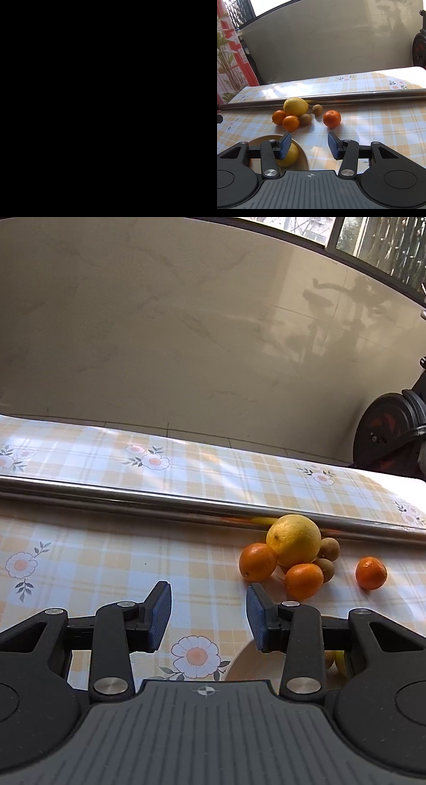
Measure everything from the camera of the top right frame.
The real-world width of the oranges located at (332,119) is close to 0.040 metres.
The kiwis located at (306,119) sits 0.305 metres from the camera.
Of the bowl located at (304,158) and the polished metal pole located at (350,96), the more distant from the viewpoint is the polished metal pole.
